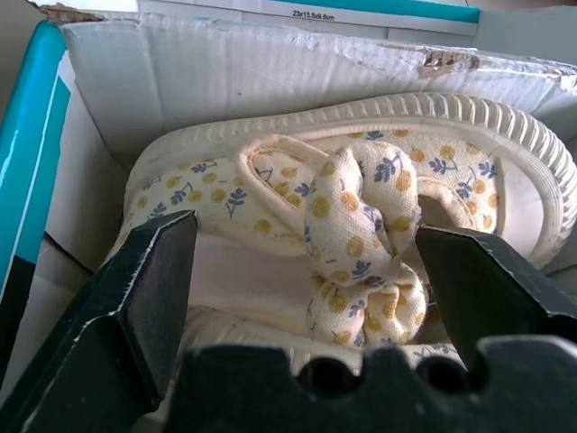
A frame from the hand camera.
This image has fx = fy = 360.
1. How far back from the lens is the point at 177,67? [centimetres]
12.7 cm.
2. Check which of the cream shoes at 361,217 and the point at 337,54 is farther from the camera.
The point at 337,54.
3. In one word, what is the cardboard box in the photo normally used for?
Storage
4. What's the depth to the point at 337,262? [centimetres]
9.1 cm.
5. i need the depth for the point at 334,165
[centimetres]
9.4 cm.
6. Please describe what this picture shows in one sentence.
The picture shows cream footwear with a yellow and blue floral pattern and a knotted fabric bow inside an open cardboard box, with the black jaws of a gripper positioned in front of it.
